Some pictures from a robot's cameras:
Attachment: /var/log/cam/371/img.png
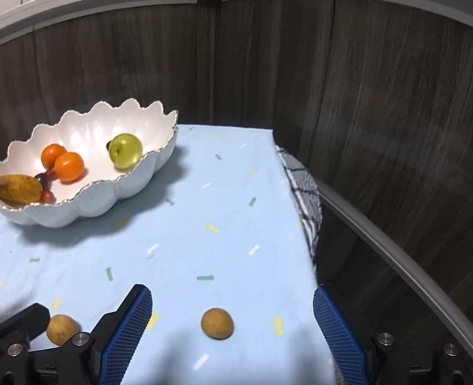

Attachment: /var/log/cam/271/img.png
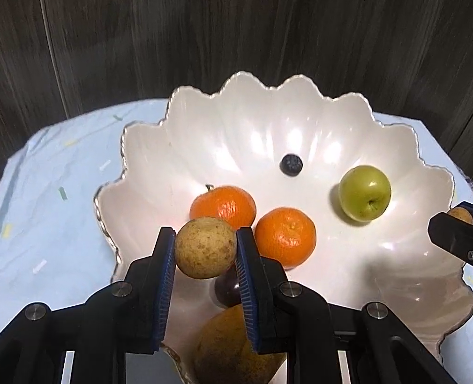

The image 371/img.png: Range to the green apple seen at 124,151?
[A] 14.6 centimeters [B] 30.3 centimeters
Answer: B
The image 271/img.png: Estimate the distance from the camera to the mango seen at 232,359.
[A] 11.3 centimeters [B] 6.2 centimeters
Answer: A
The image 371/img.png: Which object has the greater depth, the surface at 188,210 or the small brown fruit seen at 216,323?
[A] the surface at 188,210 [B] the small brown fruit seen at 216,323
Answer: A
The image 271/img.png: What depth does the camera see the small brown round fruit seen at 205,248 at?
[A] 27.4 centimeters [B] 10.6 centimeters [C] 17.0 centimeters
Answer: B
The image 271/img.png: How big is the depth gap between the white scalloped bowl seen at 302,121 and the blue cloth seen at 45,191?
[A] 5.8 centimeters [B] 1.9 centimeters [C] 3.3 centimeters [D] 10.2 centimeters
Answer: A
